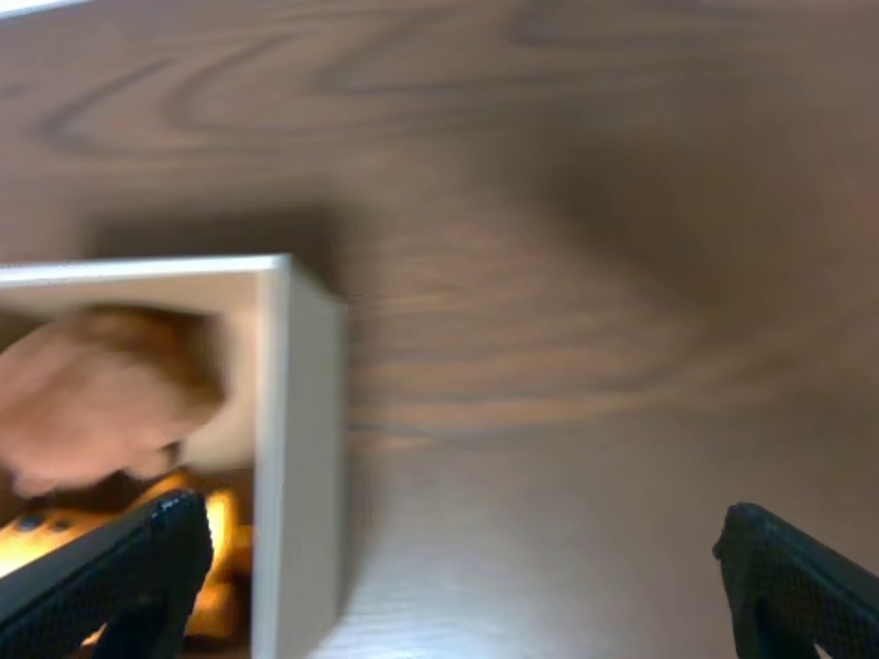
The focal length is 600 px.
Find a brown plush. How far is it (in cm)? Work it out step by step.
Location: (96, 392)
Edge pixels: (79, 312), (105, 476)
Size in pixels = sqrt((105 - 79)^2 + (476 - 312)^2) = 166 px
Actual size ≈ 8.6 cm
Depth = focal length * actual size / size in pixels = 600 * 8.6 / 166 = 31.1 cm
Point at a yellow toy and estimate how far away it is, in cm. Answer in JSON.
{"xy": [39, 531], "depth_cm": 28.8}
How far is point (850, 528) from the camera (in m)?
0.313
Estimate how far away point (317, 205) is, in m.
0.379
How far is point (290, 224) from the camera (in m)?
0.379
